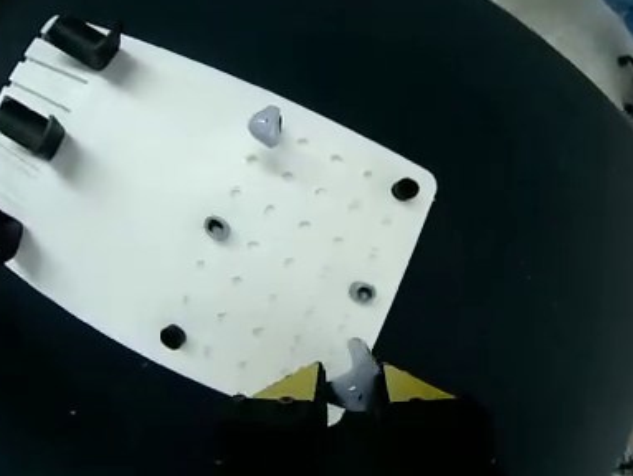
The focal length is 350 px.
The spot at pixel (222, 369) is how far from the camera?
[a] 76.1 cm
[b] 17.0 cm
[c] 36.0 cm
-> [b]
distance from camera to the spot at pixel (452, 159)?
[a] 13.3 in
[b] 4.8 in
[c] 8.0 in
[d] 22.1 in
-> [c]
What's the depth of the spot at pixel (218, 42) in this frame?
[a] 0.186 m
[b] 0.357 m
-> [a]
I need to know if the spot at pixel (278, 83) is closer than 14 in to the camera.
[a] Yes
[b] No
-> [a]
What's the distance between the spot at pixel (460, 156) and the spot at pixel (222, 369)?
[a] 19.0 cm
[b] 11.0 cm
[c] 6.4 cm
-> [a]
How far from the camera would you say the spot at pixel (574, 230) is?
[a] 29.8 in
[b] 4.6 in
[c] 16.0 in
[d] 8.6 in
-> [d]
